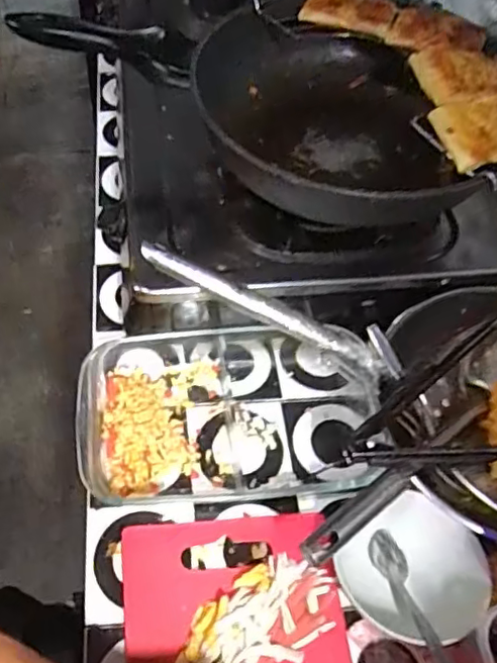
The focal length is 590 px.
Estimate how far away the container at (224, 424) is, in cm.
58.4
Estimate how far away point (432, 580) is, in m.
0.48
